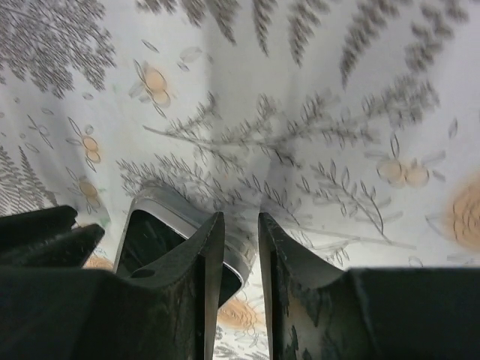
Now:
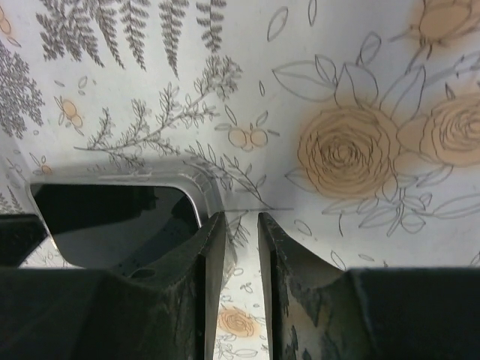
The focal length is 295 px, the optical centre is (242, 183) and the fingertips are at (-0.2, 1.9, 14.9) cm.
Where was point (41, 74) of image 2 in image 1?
[124, 27]
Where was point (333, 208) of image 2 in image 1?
[463, 255]
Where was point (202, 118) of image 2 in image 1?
[353, 140]
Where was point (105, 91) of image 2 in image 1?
[222, 74]
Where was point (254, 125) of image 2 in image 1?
[419, 163]
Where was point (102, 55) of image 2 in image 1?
[238, 29]
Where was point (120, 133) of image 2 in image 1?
[224, 127]
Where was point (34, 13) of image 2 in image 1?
out of view
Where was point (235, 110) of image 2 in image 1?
[403, 142]
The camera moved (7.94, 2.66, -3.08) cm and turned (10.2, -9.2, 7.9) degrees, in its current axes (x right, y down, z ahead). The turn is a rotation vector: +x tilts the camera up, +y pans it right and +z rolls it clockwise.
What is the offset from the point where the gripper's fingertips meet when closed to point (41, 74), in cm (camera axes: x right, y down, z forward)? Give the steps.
Same point in image 1: (124, 27)
Lens distortion: small
Corrected for the turn = (124, 27) rotated by (-10.2, 9.2, -7.9) degrees = (168, 107)
Disparity in x = 168 − 41 = 127 px
Pixels from centre = 168 − 242 = -74 px
Depth = (focal length × move right − pixels from centre × move ahead) / disparity = (295 × 7.94 − (-74) × (-3.08)) / 127 = (2342.3 − 227.92) / 127 = 2114.38 / 127 = 16.6 cm
Right of the camera ≈ -11.5 cm
Down from the camera ≈ -6.2 cm
From the fingertips = (right, down, depth) − fingertips = (-11.5, -6.2, 16.6) − (-0.2, 1.9, 14.9) = (-11.3, -8.1, 1.7) cm
Would closing now pinch that exact spot? no
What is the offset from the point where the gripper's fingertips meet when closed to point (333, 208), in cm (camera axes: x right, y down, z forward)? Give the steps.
Same point in image 1: (463, 255)
Lens distortion: small
Corrected for the turn = (463, 255) rotated by (-10.2, 9.2, -7.9) degrees = (579, 288)
Disparity in x = 579 − 333 = 246 px
Pixels from centre = 579 − 242 = 337 px
Depth = (focal length × move right − pixels from centre × move ahead) / disparity = (295 × 7.94 − 337 × (-3.08)) / 246 = (2342.3 − (-1037.96)) / 246 = 3380.26 / 246 = 13.7 cm
Right of the camera = (x − centre x) × depth / focal length = (333 − 242) × 13.7 / 295 = 4.2 cm
Down from the camera = (y − centre y) × depth / focal length = (208 − 183) × 13.7 / 295 = 1.2 cm
From the fingertips = (right, down, depth) − fingertips = (4.2, 1.2, 13.7) − (-0.2, 1.9, 14.9) = (4.4, -0.7, -1.2) cm
Would closing now pinch that exact spot? maybe
